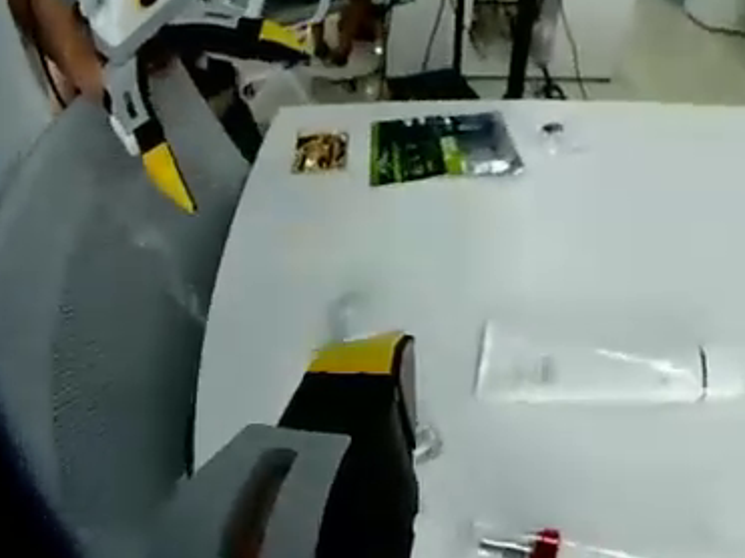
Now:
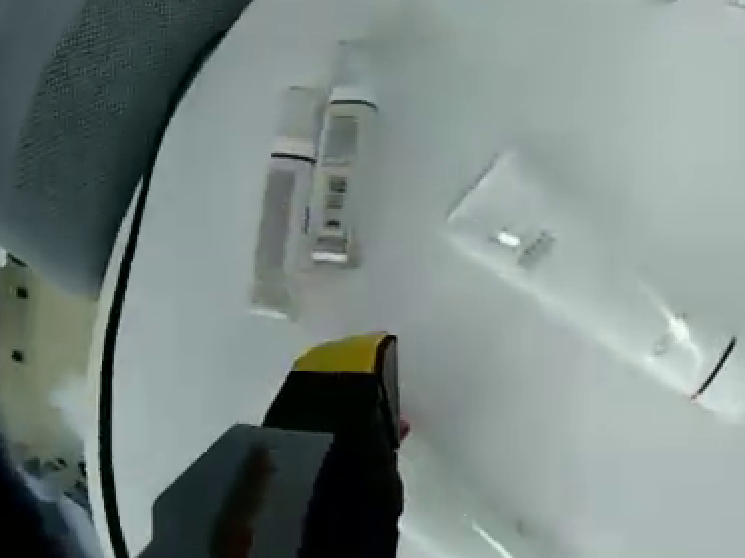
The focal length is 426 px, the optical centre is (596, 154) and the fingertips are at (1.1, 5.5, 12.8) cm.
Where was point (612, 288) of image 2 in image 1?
[610, 367]
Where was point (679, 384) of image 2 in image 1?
[688, 394]
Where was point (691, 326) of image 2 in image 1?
[672, 358]
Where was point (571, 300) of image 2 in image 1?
[589, 388]
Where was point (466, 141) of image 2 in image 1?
[454, 330]
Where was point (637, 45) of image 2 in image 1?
[522, 215]
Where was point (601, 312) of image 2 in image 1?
[612, 384]
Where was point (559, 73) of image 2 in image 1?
[483, 260]
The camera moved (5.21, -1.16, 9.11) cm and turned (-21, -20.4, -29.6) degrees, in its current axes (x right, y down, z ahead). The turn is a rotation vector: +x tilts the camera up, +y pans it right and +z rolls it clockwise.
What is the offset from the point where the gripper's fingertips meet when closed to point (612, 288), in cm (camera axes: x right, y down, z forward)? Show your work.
In image 1: (610, 367)
Lens distortion: too large to triangulate
Estimated depth ≈ 22.2 cm
Right of the camera ≈ 0.9 cm
Down from the camera ≈ 7.3 cm
Offset = (right, down, depth) - fingertips = (0.9, 7.3, 22.2) - (1.1, 5.5, 12.8) = (-0.2, 1.8, 9.4) cm
Between the fingers? no
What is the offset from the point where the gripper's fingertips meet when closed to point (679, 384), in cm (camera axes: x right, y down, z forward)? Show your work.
In image 1: (688, 394)
Lens distortion: too large to triangulate
Estimated depth ≈ 20.9 cm
Right of the camera ≈ 4.6 cm
Down from the camera ≈ 12.8 cm
Offset = (right, down, depth) - fingertips = (4.6, 12.8, 20.9) - (1.1, 5.5, 12.8) = (3.5, 7.3, 8.1) cm
Between the fingers? no
